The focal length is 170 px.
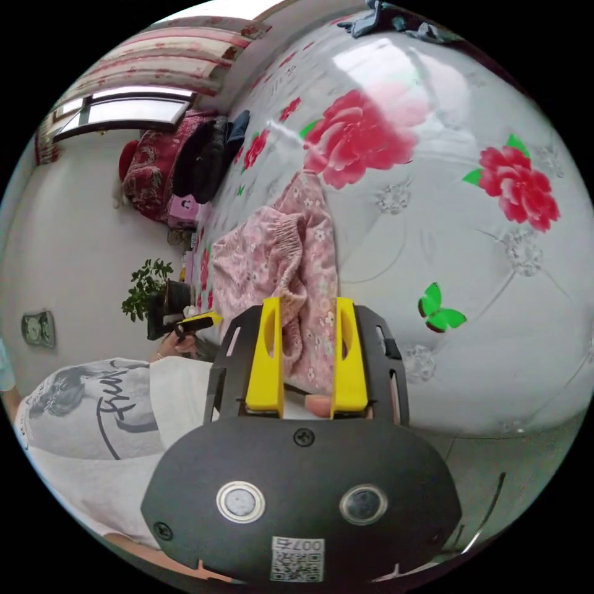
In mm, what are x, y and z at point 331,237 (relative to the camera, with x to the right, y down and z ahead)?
(37, -72, 178)

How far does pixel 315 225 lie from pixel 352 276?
0.075 meters

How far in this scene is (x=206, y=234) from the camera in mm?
780

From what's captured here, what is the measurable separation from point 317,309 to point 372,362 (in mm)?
111

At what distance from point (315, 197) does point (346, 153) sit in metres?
0.075

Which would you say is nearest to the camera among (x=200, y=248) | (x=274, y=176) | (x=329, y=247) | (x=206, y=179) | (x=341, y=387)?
(x=341, y=387)

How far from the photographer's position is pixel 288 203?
210 mm

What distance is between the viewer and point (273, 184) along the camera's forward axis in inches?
11.40

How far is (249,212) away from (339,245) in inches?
11.30

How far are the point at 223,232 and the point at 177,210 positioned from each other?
2.722 feet

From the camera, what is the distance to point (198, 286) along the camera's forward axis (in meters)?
0.884

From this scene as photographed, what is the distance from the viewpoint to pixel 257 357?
3.03 inches

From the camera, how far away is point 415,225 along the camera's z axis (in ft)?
0.381

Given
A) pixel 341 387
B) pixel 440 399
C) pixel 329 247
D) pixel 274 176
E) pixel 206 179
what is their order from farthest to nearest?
pixel 206 179 → pixel 274 176 → pixel 329 247 → pixel 440 399 → pixel 341 387

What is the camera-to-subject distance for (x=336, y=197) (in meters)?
0.178

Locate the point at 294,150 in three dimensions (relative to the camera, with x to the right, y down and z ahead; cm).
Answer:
(-0.5, -27.6, 24.1)

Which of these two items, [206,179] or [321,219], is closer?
[321,219]

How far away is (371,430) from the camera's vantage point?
44 mm

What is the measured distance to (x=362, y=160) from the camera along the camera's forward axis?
0.148 m

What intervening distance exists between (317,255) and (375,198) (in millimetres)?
86

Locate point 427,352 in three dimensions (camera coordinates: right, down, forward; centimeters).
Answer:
(10.2, 3.8, 11.0)

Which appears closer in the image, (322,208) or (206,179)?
(322,208)

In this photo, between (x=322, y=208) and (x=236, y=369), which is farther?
(x=322, y=208)
